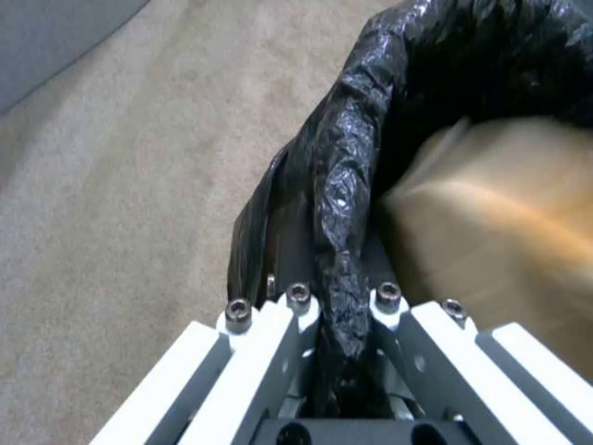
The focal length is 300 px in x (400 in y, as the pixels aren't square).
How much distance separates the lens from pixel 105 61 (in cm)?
66.0

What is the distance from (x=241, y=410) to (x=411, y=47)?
0.134m

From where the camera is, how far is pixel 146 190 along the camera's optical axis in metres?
0.535

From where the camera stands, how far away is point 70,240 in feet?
1.513

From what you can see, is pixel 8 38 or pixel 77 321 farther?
pixel 8 38

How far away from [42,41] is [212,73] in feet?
1.048

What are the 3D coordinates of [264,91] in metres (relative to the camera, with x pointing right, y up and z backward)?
(-0.083, 0.241, -0.744)

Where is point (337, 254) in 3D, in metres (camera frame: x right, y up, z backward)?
(0.013, -0.008, -0.101)

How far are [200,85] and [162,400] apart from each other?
71.2 centimetres

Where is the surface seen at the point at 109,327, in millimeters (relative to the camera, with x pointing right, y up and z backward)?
(-263, -111, -418)

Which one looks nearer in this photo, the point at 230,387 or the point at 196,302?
the point at 230,387

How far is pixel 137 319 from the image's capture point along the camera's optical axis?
43.2 centimetres

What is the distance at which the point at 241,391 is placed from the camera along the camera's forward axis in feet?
0.219

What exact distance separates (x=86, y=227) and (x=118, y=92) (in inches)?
10.30

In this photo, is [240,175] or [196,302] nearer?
[196,302]

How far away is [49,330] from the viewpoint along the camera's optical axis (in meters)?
0.398

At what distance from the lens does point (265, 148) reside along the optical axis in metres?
0.654

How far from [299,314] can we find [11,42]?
2.247ft

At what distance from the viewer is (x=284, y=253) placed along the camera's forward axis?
115mm

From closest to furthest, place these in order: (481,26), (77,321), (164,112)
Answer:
(481,26)
(77,321)
(164,112)

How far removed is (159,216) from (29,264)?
7.12 inches

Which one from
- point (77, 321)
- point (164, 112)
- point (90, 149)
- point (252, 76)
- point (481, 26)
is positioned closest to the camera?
point (481, 26)

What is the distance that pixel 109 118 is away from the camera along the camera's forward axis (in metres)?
0.590
